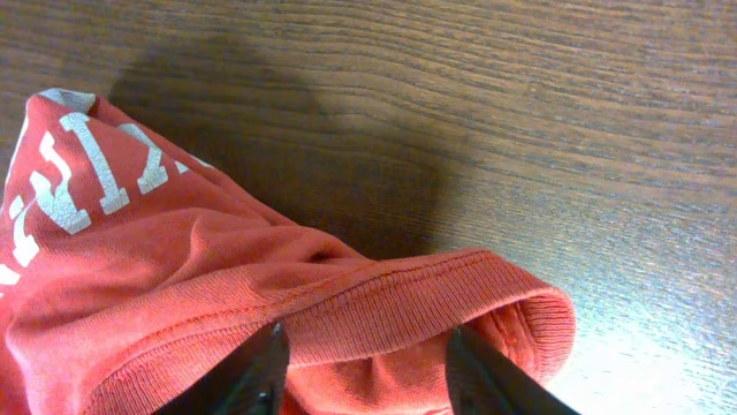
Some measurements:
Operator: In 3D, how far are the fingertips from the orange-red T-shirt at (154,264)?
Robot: 0.072 meters.
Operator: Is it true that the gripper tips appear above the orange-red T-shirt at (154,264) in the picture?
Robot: No.
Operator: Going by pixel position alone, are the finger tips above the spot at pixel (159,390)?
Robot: Yes.
